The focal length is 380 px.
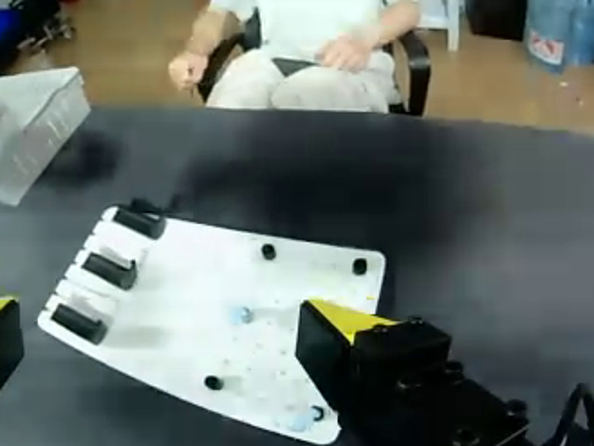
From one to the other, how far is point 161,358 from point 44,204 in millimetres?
290

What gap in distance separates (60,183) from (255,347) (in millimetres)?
357

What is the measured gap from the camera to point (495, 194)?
1.126ft

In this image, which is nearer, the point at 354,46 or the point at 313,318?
the point at 313,318

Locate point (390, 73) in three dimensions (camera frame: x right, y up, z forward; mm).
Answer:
(245, 343, 860)

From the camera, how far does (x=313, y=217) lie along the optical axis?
1.184 feet

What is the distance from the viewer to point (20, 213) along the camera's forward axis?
1.369ft

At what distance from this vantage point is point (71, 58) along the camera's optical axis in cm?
239.6

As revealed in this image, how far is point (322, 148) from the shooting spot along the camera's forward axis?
40.9cm

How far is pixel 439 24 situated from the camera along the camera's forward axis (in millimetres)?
1716

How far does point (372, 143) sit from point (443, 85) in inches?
55.74

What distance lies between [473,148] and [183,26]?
2532mm

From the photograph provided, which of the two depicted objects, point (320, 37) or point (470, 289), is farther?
point (320, 37)

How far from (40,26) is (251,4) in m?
2.95

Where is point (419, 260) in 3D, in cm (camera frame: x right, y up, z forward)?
(10.8, -3.4, 32.0)

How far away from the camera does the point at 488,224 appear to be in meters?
0.33

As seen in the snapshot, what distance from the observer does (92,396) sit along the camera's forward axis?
10.80 inches

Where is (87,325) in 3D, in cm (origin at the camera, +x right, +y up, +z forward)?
(-17.3, -9.5, 28.7)

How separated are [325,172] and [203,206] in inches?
5.17

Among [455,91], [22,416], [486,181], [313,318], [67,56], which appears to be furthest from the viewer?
[67,56]

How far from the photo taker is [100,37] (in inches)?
99.56

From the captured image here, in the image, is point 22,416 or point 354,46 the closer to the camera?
point 22,416

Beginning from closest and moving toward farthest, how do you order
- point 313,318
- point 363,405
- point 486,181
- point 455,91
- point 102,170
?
point 363,405 < point 313,318 < point 486,181 < point 102,170 < point 455,91
